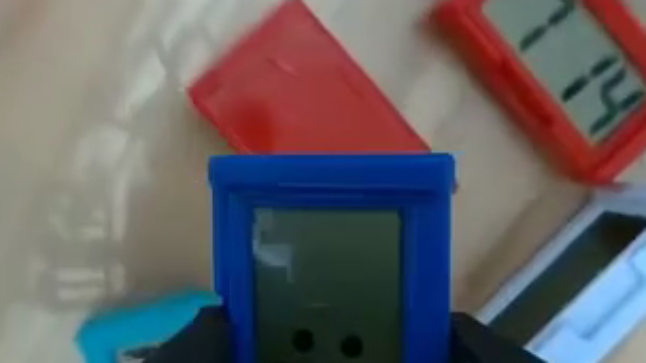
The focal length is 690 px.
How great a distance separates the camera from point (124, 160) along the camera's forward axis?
0.18 metres

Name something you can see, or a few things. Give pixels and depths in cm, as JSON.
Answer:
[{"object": "small dark blue clock", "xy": [330, 361], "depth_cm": 9.9}]

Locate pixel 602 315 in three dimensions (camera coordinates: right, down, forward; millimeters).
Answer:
(64, 31, 161)

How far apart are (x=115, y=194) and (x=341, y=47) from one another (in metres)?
0.07

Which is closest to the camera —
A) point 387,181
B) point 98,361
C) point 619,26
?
point 387,181

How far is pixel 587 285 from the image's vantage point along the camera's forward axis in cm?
16.2

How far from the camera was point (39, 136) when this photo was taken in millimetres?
173

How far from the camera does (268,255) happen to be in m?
0.10

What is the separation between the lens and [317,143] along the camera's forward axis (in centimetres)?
16.6

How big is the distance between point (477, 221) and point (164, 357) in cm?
12.5

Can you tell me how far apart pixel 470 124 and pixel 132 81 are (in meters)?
0.09

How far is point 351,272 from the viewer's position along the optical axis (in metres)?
0.10

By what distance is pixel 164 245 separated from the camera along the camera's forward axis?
7.06 inches

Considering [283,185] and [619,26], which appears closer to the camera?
[283,185]

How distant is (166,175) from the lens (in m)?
0.18

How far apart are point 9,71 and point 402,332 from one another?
0.13 meters

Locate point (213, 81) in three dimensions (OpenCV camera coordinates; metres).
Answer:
(-0.026, -0.023, 0.161)

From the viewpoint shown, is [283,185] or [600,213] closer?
[283,185]
